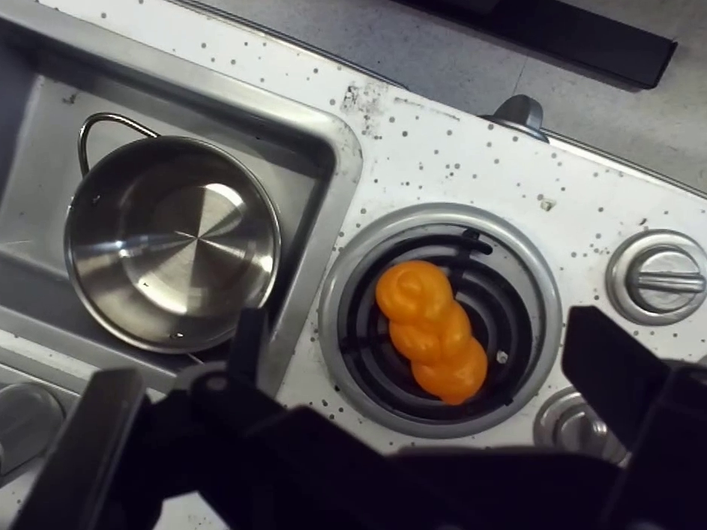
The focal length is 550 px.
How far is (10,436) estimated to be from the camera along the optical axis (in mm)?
271

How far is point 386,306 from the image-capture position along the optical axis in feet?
0.953

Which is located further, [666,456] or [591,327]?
[591,327]

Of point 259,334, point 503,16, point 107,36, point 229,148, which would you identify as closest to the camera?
point 259,334

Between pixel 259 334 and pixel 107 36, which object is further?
pixel 107 36

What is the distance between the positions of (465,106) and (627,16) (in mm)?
271

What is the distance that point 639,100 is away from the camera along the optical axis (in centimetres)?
87.3

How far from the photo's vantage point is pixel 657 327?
32.4 cm

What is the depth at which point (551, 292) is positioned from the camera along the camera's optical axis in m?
0.308

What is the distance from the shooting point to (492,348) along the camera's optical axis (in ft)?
1.015

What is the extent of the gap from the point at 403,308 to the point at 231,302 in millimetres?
106

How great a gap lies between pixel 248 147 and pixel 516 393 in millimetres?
221

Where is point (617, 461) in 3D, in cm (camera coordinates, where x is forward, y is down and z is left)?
(32.2, 11.2, -15.0)

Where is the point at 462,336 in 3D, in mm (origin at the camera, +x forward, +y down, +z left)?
(288, 37, -56)

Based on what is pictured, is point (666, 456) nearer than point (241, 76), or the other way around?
point (666, 456)

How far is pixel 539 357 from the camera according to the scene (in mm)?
308

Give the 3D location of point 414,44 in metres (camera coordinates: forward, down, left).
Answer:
(0.868, -0.346, -0.094)

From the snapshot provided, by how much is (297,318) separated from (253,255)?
4.6 centimetres

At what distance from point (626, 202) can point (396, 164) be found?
0.423 ft

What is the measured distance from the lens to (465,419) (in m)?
0.312

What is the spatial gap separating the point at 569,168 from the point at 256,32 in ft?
0.625

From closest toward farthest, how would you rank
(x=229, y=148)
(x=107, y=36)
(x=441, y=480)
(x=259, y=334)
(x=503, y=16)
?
1. (x=441, y=480)
2. (x=259, y=334)
3. (x=107, y=36)
4. (x=229, y=148)
5. (x=503, y=16)

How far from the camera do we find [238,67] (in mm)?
307
